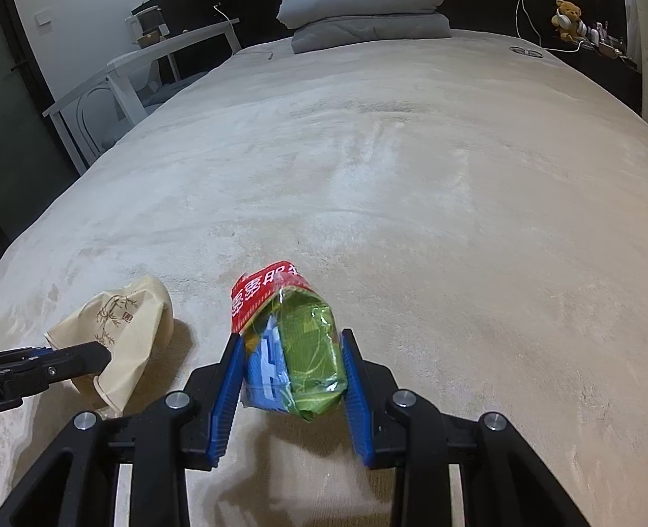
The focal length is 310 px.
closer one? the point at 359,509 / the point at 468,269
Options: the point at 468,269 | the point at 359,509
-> the point at 359,509
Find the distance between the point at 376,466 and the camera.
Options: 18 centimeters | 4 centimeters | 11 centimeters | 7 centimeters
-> 7 centimeters
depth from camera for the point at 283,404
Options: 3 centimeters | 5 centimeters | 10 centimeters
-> 10 centimeters
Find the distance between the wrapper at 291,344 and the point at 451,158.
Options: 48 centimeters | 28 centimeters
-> 28 centimeters
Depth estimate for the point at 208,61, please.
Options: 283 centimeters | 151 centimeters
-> 151 centimeters
